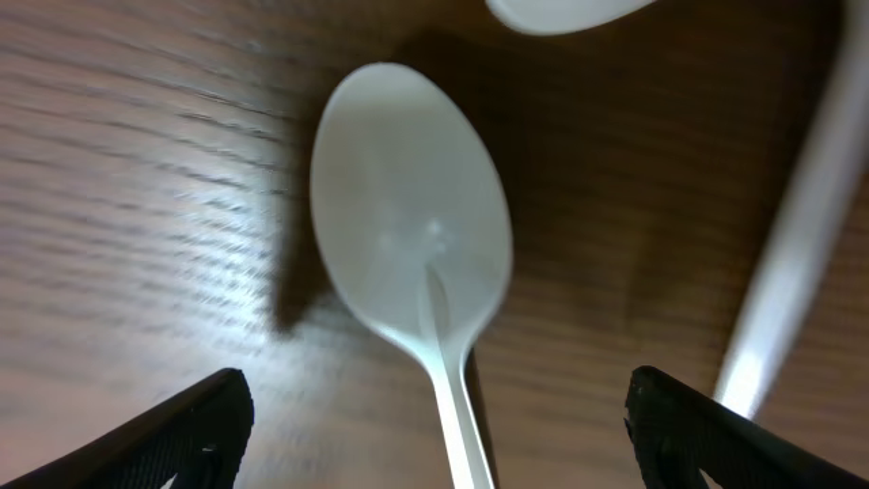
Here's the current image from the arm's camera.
Operator: Is the white handle rightward of where the gripper currently is?
Robot: yes
Operator: how far to the white spoon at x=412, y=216 from the fingertips
Robot: ~4.1 centimeters
Operator: In the camera's picture, would you move the gripper up or down to point at the white handle?
Robot: up
Operator: Would the white handle remain out ahead of the end effector after it moves 1.1 centimeters forward?
Robot: yes
